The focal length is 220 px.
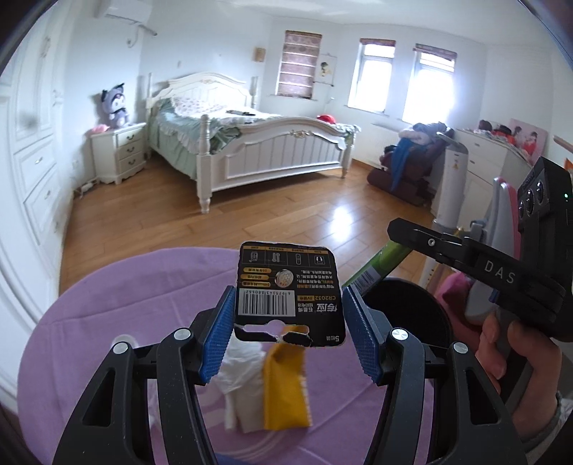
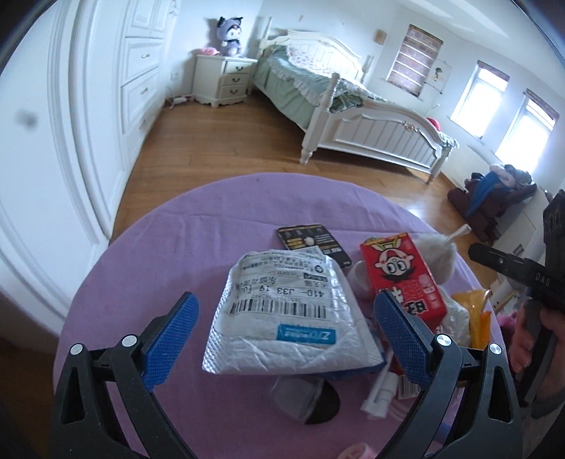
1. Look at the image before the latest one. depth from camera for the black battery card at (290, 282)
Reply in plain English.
From the lens, the black battery card at (290, 282) is about 12.2 cm away.
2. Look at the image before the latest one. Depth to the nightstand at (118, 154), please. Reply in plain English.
From where the picture was taken, the nightstand at (118, 154) is about 174.5 cm away.
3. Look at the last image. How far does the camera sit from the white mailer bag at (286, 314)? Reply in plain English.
Looking through the camera, the white mailer bag at (286, 314) is about 13.0 cm away.
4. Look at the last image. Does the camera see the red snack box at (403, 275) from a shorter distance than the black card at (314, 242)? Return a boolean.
true
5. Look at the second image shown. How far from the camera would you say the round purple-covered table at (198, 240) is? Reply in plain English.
The camera is separated from the round purple-covered table at (198, 240) by 18.8 cm.
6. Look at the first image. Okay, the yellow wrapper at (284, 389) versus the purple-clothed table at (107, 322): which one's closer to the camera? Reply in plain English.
The nearer to the camera, of the yellow wrapper at (284, 389) and the purple-clothed table at (107, 322), is the yellow wrapper.
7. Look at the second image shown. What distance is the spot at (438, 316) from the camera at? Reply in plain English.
Measured from the camera, the spot at (438, 316) is 12.5 cm away.
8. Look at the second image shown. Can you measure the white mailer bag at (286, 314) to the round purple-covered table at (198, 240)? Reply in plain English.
Taking depth into account, the white mailer bag at (286, 314) and the round purple-covered table at (198, 240) are 10.8 cm apart.
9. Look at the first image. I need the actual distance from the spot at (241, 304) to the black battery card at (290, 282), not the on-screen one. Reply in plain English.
In the real scene, the spot at (241, 304) and the black battery card at (290, 282) are separated by 3.0 cm, point to point.
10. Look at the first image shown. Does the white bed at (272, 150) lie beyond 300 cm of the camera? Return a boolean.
false
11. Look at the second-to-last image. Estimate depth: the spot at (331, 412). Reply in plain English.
The z-distance from the camera to the spot at (331, 412) is 18.0 cm.
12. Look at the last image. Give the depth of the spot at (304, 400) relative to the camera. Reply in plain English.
Looking through the camera, the spot at (304, 400) is about 12.1 cm away.
